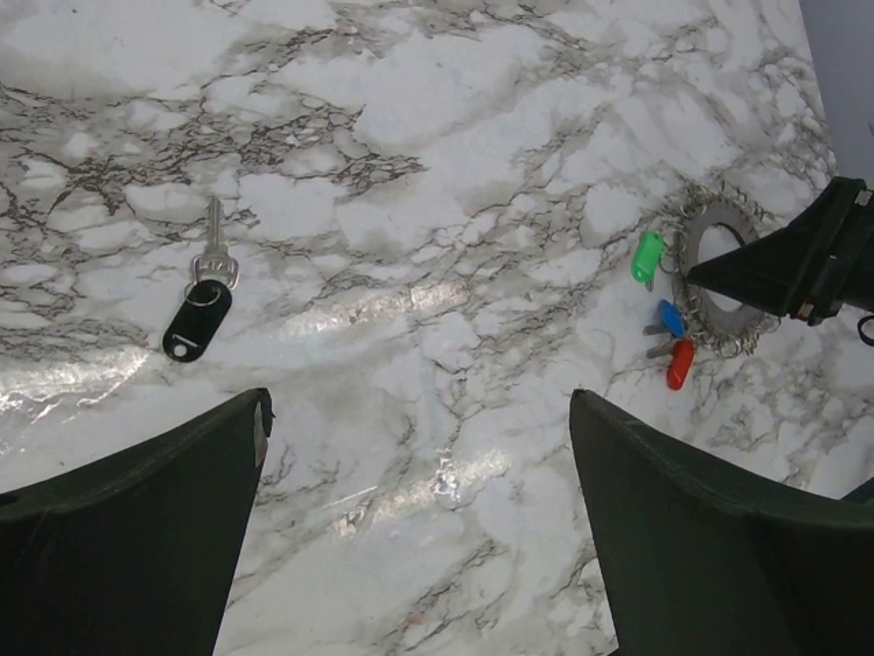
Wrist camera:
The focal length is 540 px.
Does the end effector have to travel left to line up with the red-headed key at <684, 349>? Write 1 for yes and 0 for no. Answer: 0
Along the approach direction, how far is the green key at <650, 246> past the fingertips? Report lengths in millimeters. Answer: Along the gripper's pointing direction, the green key at <650, 246> lies ahead of the fingertips by 272mm.
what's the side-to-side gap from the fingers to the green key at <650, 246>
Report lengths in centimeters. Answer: The lateral shift required before the jaws line up with the green key at <650, 246> is 18.8cm to the right.
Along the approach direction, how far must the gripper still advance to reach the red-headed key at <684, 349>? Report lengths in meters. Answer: Looking down the gripper's axis, the fingertips are behind the red-headed key at <684, 349> by 0.207m.
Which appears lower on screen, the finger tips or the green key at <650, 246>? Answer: In the 2D image, the finger tips appear lower than the green key at <650, 246>.
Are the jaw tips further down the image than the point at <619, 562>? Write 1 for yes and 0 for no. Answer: 0.
